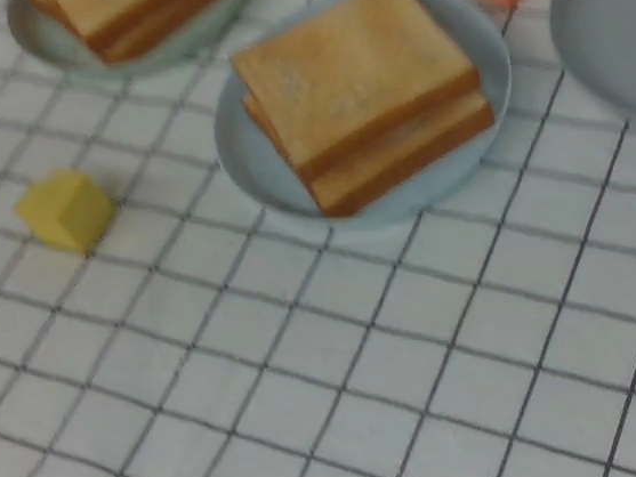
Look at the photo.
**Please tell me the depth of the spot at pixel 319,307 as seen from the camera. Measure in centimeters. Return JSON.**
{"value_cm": 58.9}

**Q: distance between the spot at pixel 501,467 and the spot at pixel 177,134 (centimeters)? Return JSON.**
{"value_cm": 33.3}

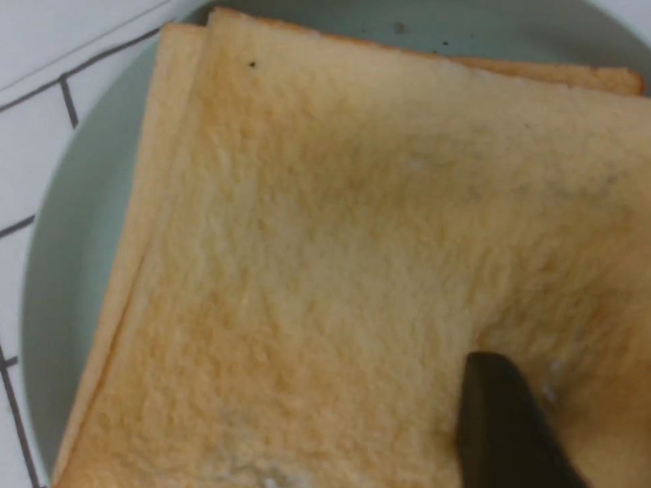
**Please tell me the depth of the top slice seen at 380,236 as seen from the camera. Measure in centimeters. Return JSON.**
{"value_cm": 11.8}

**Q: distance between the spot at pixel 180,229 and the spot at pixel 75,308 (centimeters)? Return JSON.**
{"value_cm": 8.5}

